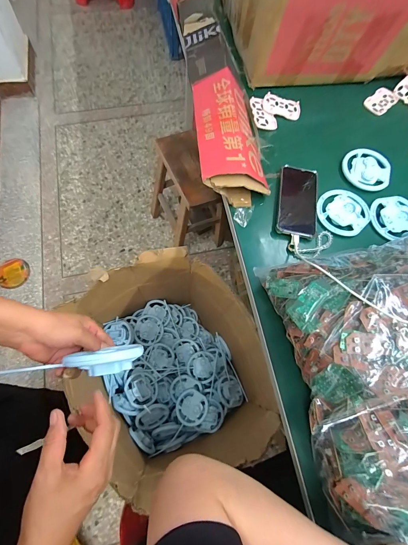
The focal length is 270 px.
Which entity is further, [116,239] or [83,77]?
[83,77]

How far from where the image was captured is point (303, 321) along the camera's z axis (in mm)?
409

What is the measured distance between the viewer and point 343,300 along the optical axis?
0.398m

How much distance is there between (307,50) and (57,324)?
75.2 centimetres

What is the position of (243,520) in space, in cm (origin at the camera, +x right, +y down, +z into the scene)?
(3.7, 23.7, 25.7)

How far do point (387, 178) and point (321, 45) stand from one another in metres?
0.325

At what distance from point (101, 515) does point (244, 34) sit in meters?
1.533

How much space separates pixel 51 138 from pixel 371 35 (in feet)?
4.855

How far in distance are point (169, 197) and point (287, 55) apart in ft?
2.933

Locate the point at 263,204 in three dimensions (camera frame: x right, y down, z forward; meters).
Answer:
(0.119, -0.136, 0.564)

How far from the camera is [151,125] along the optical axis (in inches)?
63.38

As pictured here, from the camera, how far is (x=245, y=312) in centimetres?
65.0

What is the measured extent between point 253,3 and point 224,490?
0.870 meters

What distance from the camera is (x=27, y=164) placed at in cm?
138.7

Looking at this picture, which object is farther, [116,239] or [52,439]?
[116,239]

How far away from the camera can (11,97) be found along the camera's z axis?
1.465 m

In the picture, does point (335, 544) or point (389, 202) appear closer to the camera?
point (335, 544)

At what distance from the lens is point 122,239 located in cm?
133.0

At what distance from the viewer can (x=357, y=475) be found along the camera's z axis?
0.341 m

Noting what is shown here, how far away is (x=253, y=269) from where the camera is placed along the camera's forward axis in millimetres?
492

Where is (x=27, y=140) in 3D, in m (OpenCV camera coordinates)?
(-0.955, -0.707, 1.454)

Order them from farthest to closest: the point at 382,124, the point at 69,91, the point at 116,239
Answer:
the point at 69,91 → the point at 116,239 → the point at 382,124

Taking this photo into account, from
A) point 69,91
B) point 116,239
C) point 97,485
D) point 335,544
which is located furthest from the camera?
point 69,91
